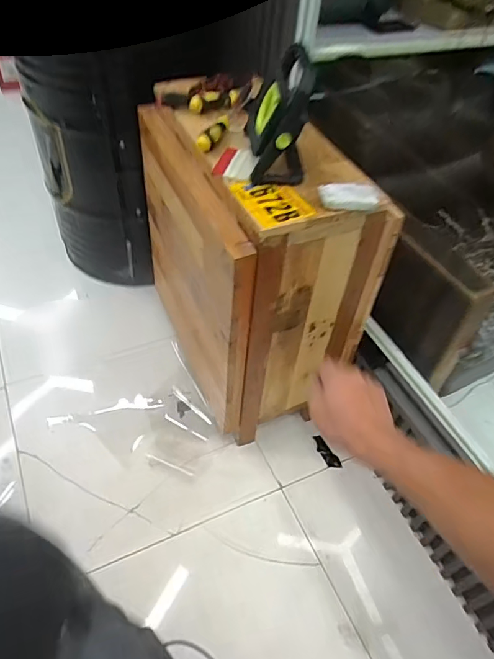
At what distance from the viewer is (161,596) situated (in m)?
1.113

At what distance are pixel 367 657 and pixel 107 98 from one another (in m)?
1.457

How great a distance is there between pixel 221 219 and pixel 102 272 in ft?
3.140

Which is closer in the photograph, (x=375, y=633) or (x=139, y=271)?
(x=375, y=633)

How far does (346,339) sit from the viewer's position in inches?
45.90

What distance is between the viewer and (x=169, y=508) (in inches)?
47.40

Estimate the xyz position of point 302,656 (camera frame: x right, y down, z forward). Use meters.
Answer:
(0.119, 0.700, 1.032)

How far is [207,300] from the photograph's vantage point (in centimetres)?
106.8

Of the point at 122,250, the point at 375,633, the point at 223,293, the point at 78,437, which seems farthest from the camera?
the point at 122,250

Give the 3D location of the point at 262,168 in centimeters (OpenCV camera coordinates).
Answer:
(2.8, -28.5, 85.2)

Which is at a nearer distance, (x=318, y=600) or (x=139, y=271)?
(x=318, y=600)

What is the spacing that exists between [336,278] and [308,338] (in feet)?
0.554

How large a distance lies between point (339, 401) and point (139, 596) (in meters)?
0.851

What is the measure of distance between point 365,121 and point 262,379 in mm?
731

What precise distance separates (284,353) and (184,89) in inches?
25.48

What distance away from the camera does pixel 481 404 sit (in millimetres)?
1508

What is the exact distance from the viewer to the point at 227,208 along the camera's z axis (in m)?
0.877

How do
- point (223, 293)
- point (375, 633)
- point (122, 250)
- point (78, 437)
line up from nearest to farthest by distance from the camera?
1. point (223, 293)
2. point (375, 633)
3. point (78, 437)
4. point (122, 250)

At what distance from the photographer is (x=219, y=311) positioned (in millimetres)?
986

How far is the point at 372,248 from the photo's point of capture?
3.171 ft

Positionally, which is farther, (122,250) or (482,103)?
(482,103)

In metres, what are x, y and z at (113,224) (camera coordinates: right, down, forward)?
(-0.426, -0.333, 1.536)

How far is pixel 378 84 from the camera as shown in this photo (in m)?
1.242
